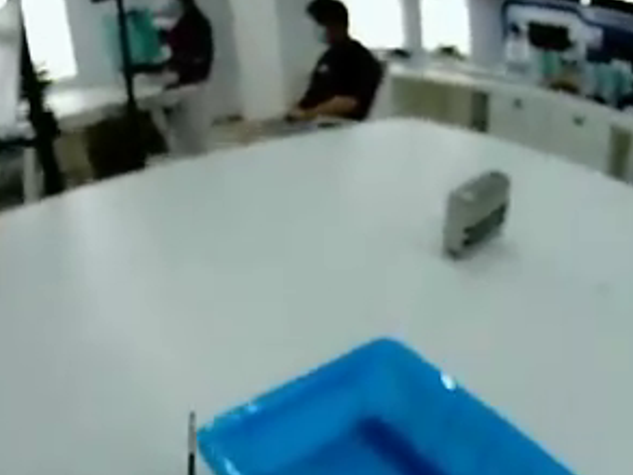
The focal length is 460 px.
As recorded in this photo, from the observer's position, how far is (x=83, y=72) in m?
3.602

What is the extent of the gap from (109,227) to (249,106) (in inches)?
154.27

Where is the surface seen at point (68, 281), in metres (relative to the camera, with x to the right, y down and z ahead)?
(-0.240, 0.040, 0.397)

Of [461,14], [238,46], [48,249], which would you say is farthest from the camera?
[461,14]

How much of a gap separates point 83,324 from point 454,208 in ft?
1.180

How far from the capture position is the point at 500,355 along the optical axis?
322 millimetres

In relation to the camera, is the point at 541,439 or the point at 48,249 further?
the point at 48,249

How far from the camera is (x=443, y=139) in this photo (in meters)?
0.980

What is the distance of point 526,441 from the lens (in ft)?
0.593

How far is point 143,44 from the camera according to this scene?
163.6cm

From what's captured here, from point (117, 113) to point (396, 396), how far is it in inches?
78.31

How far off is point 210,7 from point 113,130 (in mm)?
2481

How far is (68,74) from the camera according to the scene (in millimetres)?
3515

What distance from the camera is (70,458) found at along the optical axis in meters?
0.211

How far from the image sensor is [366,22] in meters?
5.170

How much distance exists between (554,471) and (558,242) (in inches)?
16.10

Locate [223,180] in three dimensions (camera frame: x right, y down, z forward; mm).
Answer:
(-138, -88, 685)

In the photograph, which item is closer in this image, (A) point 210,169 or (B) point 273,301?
(B) point 273,301

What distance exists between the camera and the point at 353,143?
35.94 inches

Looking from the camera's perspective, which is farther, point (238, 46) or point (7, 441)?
point (238, 46)

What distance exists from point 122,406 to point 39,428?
56mm

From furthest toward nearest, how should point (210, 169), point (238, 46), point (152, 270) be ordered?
point (238, 46) > point (210, 169) > point (152, 270)

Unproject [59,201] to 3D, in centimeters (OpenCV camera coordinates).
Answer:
(-38.8, -6.4, 62.4)
